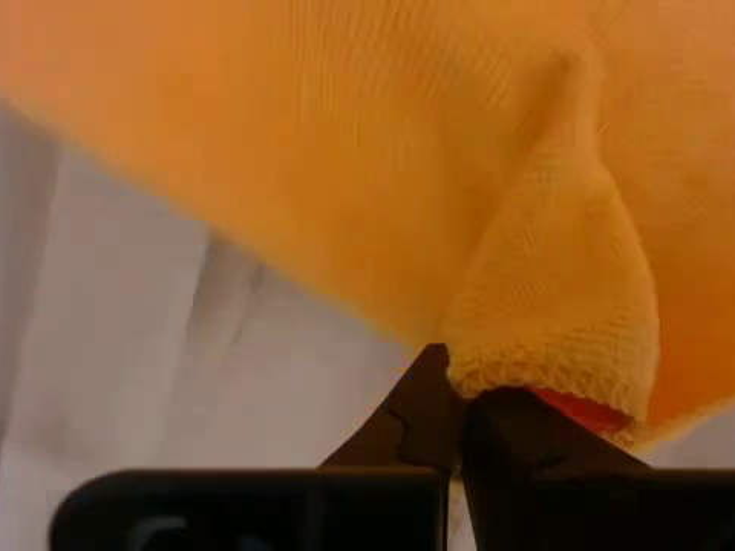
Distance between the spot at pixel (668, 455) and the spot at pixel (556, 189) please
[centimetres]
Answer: About 8.2 cm
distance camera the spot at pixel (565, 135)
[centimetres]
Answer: About 10.2 cm
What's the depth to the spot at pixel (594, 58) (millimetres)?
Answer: About 102 mm
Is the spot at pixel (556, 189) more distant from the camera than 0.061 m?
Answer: Yes
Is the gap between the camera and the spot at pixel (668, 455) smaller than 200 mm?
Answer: Yes
